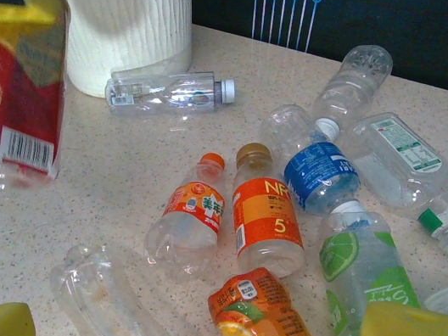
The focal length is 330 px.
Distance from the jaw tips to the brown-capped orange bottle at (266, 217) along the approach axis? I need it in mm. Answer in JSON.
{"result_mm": 180}
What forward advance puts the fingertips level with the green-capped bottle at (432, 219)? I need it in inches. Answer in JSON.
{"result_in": 7.7}
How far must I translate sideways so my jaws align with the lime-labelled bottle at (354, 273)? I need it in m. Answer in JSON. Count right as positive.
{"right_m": 0.123}
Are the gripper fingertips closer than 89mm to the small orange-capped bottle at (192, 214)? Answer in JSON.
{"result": false}
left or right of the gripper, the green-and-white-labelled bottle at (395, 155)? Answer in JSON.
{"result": "right"}
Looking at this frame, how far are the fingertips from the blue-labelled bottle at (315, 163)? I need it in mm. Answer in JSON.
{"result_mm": 269}
